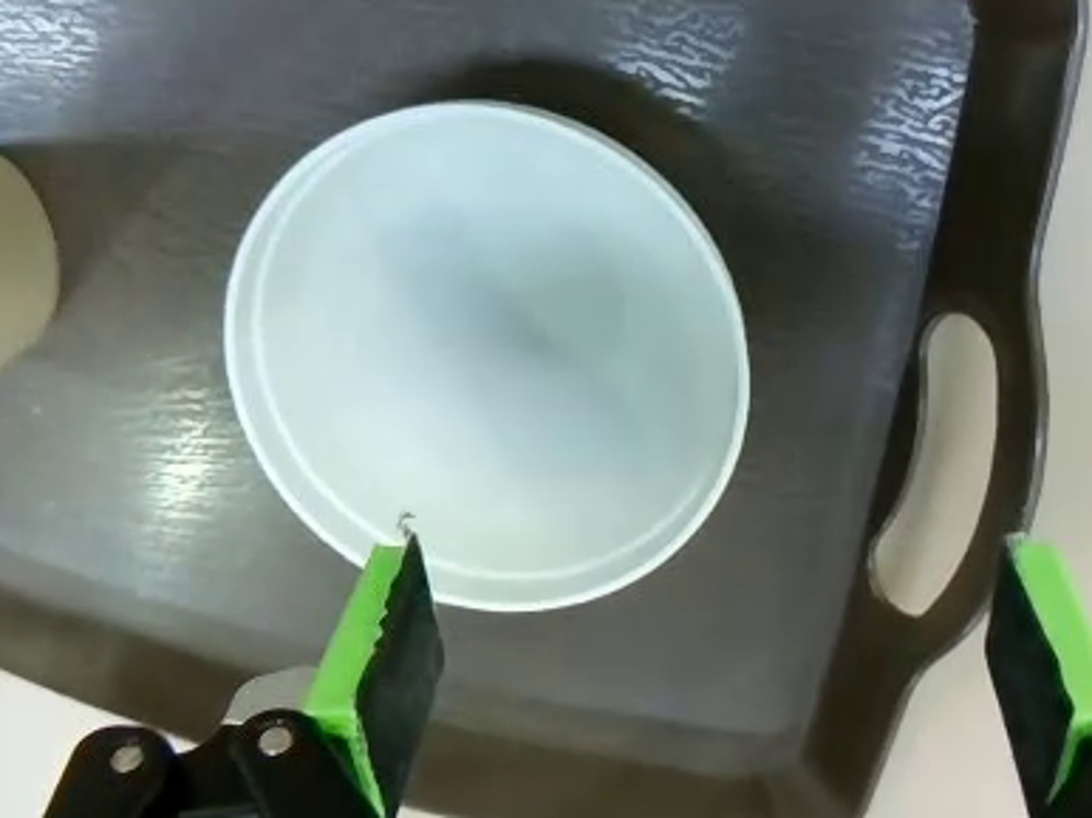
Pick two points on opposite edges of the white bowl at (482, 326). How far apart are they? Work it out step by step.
True size ≈ 11.4 cm
Edges: (240, 244), (733, 459)
Apparent size = sqrt((733 - 240)^2 + (459 - 244)^2) = 538 px
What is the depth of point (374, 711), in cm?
11.2
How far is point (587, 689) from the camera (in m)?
0.302
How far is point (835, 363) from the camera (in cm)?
26.1
